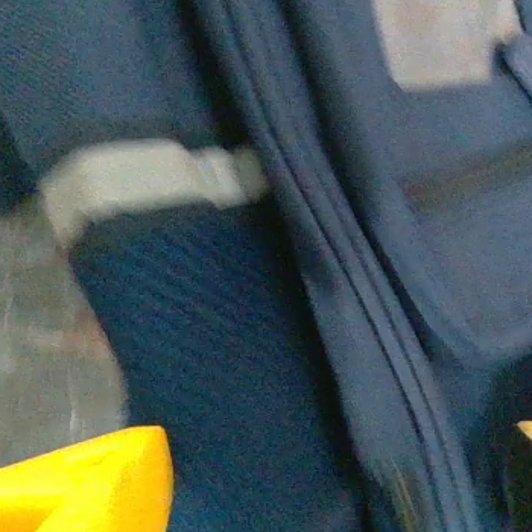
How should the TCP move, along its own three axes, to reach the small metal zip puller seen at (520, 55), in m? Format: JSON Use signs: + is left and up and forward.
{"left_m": -0.055, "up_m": 0.041, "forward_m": 0.125}
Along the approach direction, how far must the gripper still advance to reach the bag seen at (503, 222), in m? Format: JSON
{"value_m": 0.082}
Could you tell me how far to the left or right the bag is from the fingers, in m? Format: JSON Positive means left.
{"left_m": -0.044}
